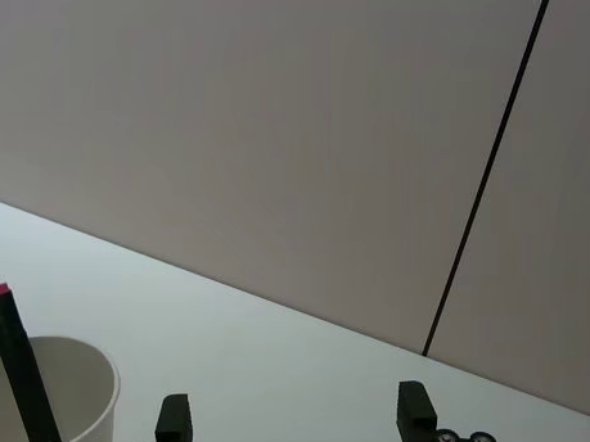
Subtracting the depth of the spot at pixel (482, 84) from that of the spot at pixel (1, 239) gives 18.9 cm.
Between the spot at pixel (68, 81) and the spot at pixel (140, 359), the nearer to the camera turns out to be the spot at pixel (140, 359).
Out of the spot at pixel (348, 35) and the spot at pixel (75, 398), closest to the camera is the spot at pixel (75, 398).
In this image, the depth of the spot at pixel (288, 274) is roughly 51.6 cm.
